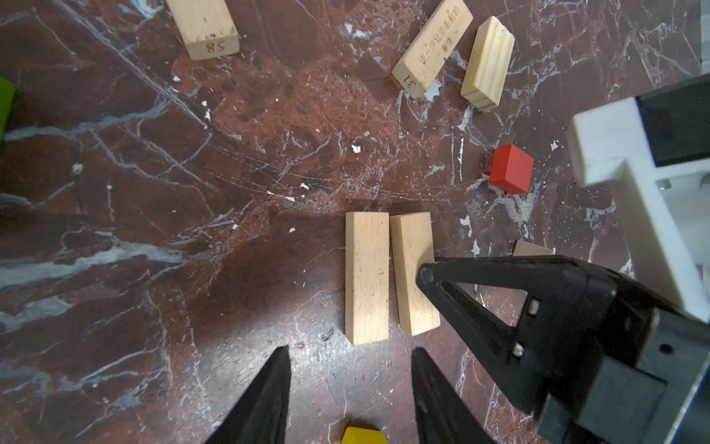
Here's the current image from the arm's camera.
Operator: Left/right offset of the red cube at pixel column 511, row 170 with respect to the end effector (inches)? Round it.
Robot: right 5 in
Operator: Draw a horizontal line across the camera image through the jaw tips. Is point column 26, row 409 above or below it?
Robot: below
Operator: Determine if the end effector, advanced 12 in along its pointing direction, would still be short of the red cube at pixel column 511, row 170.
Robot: nope
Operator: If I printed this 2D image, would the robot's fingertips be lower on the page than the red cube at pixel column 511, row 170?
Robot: yep
